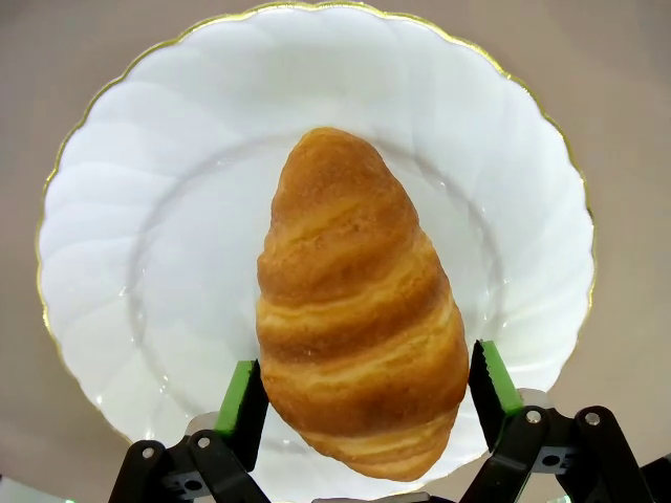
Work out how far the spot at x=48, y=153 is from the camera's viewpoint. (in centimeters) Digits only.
11.0
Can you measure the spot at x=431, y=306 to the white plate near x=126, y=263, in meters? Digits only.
0.103
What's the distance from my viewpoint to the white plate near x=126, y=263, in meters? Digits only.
0.121
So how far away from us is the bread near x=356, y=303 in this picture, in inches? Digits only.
3.9
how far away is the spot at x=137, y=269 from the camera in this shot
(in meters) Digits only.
0.123
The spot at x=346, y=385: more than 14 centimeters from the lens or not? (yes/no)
No
